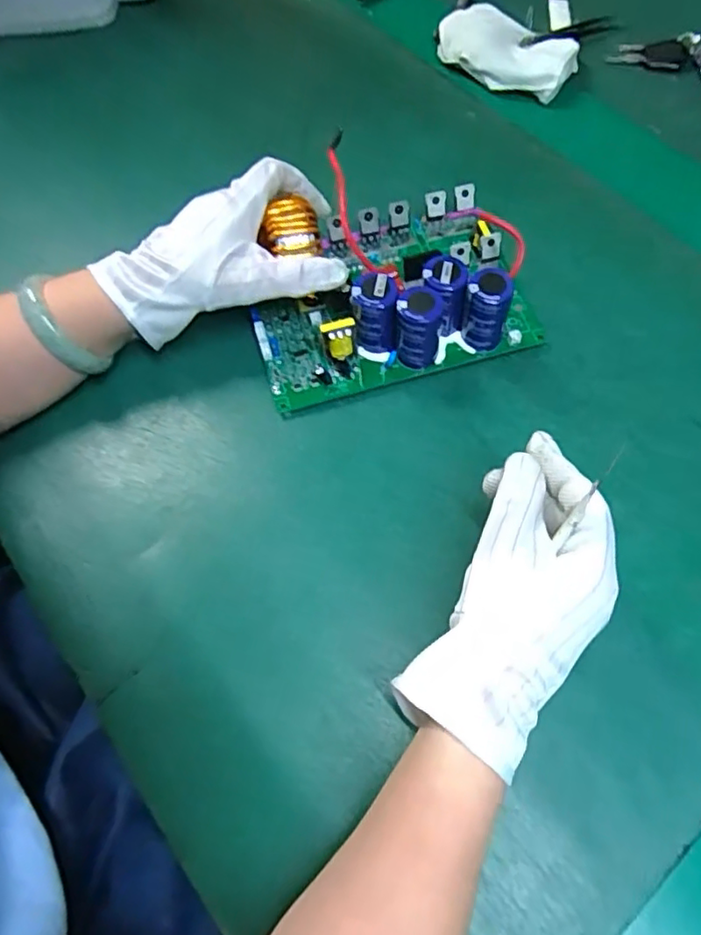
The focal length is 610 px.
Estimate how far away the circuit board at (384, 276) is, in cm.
42.0
